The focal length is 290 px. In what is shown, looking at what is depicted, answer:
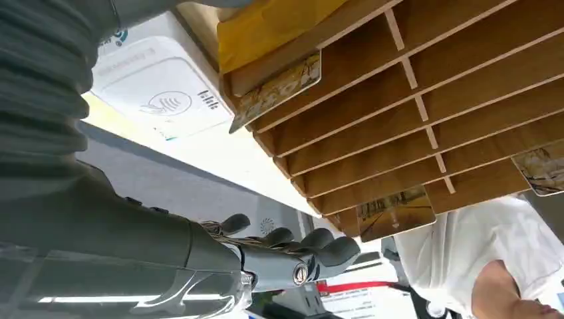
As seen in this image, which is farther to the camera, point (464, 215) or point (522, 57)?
point (464, 215)

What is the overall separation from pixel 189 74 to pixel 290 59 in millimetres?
82

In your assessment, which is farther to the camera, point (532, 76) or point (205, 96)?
point (205, 96)

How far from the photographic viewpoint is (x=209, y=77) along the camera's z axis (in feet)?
0.675

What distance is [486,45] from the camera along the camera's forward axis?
0.488ft

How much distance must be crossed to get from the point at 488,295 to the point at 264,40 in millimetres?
767

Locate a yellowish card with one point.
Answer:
[275,89]

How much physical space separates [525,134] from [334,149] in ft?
0.400

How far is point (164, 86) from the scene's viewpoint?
20.3 cm

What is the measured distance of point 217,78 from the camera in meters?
0.215

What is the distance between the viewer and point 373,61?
0.155 meters

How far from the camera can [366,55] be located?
15.8 cm

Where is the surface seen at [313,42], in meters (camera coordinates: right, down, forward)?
(0.016, -0.061, 0.147)

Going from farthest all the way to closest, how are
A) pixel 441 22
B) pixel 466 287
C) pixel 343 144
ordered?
pixel 466 287 > pixel 343 144 > pixel 441 22

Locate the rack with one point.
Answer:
[426,100]

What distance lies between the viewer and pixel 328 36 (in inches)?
5.64

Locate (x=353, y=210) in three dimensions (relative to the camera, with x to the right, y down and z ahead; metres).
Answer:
(0.058, 0.040, 0.237)

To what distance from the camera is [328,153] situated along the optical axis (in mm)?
202

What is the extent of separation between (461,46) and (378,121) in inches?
2.38
